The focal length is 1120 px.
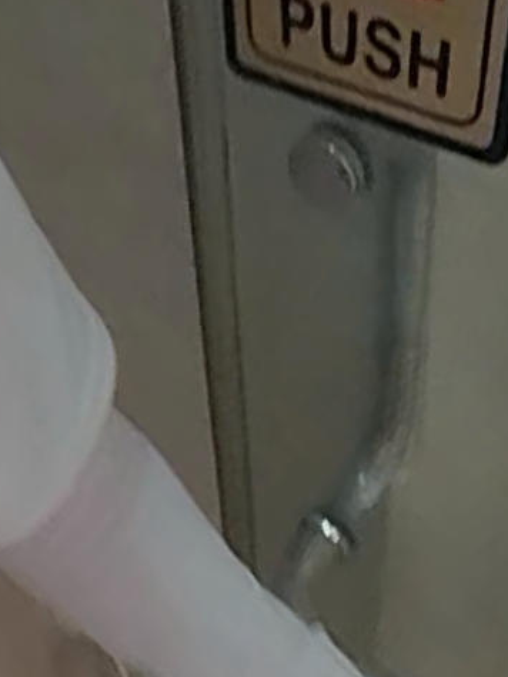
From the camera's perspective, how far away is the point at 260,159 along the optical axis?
407 millimetres

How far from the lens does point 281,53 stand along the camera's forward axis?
1.196 feet

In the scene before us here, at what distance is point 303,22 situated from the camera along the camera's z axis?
350mm

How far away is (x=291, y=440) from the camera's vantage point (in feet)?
1.68

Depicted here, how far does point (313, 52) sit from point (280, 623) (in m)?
0.23

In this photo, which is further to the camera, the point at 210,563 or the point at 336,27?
the point at 210,563

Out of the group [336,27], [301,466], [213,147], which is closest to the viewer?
[336,27]

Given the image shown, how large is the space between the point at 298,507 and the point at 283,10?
26.2cm

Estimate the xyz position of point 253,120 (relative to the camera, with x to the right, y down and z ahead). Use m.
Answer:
(0.000, -0.077, 0.397)

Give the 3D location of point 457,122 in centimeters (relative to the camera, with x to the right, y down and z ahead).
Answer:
(6.2, -6.6, 33.9)

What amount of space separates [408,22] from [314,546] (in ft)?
0.96

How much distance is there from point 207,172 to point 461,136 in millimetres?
123

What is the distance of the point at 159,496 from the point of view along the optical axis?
17.76 inches

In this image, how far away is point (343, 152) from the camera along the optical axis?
0.38 meters

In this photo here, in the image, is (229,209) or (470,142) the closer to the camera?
(470,142)

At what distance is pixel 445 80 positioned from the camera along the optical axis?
13.03 inches

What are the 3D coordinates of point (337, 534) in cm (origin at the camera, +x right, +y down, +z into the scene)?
(3.9, 9.3, 52.8)

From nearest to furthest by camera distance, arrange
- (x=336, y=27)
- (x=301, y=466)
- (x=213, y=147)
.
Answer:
(x=336, y=27) → (x=213, y=147) → (x=301, y=466)

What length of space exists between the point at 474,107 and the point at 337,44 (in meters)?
0.05

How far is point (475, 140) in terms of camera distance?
13.33 inches

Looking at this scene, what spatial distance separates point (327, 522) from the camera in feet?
1.74

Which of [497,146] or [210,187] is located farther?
[210,187]

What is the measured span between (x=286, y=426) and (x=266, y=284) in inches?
3.27
